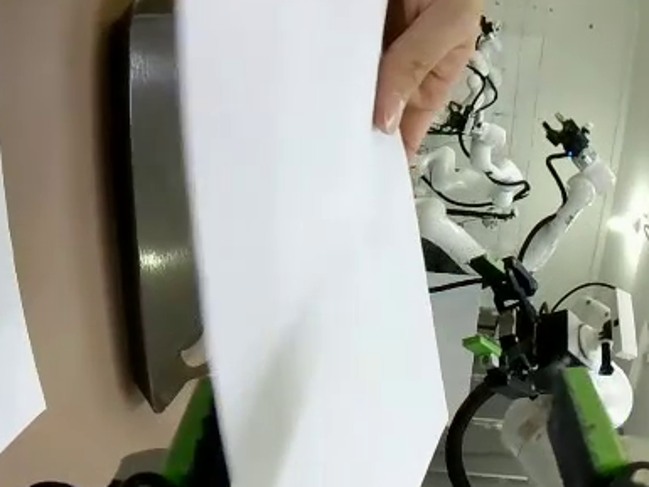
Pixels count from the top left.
1. What's the camera's distance to the spot at pixel <118, 37>?
445 mm or so.
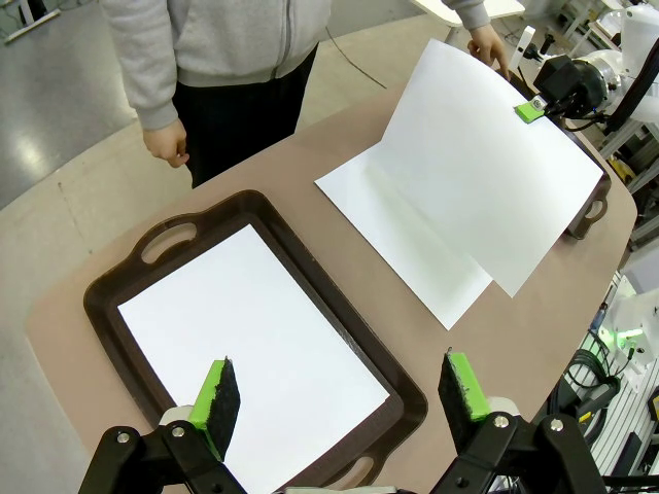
2. What's the camera's distance to the spot at pixel <539, 382>?
501 mm or so.
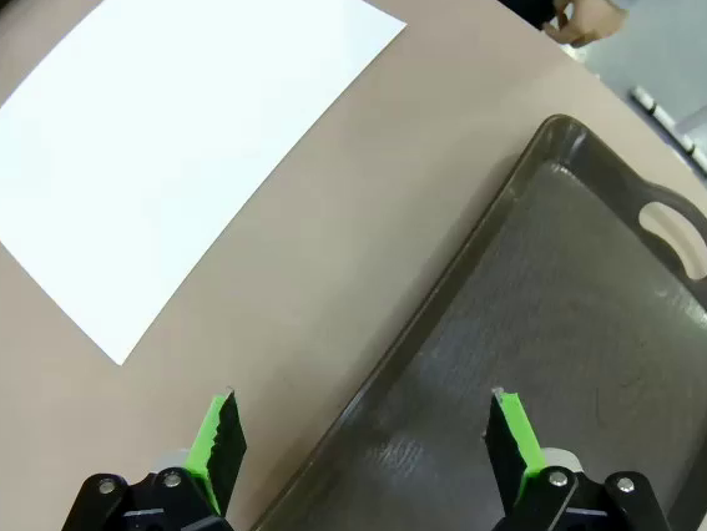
3. What's the camera's distance to the spot at pixel <349, 506>?
230 mm or so.
